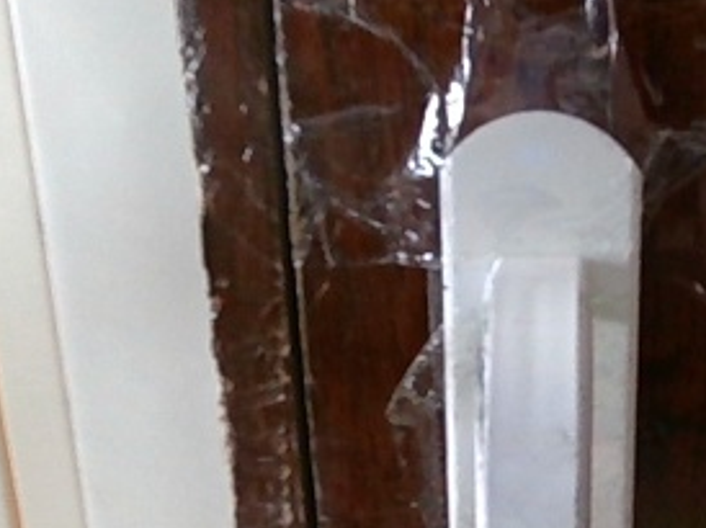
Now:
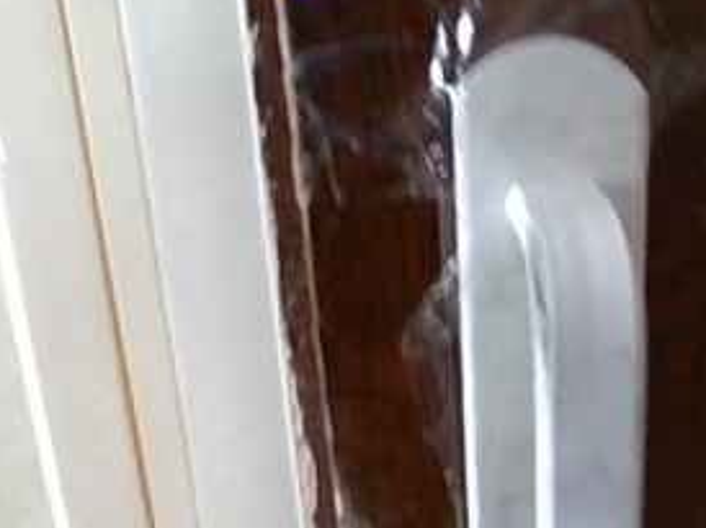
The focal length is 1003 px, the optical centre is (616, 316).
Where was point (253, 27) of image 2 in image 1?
[203, 156]
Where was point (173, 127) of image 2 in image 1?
[99, 292]
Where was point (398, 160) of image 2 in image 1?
moved
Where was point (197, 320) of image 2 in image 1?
out of view
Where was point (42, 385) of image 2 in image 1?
out of view
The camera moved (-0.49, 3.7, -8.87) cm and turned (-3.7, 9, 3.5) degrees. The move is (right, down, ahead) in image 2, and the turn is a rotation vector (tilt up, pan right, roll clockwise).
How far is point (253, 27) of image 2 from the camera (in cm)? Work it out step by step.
Same point in image 1: (203, 156)
Lens distortion: small
Corrected for the turn = (203, 156) rotated by (3.7, -9, -3.5) degrees = (-15, 105)
Disparity in x = -15 - 253 = -268 px
Pixels from centre = -15 - 616 = -631 px
Depth = (focal length × move right - pixels from centre × move ahead) / disparity = (1003 × (-0.49) - (-631) × (-8.87)) / (-268) = (-491.47 - 5596.97) / (-268) = -6088.44 / (-268) = 22.7 cm
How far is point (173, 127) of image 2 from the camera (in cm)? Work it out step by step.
Same point in image 1: (99, 292)
Lens distortion: small
Corrected for the turn = (99, 292) rotated by (3.7, -9, -3.5) degrees = (-124, 261)
Disparity in x = -124 - 173 = -297 px
Pixels from centre = -124 - 616 = -740 px
Depth = (focal length × move right - pixels from centre × move ahead) / disparity = (1003 × (-0.49) - (-740) × (-8.87)) / (-297) = (-491.47 - 6563.8) / (-297) = -7055.27 / (-297) = 23.8 cm
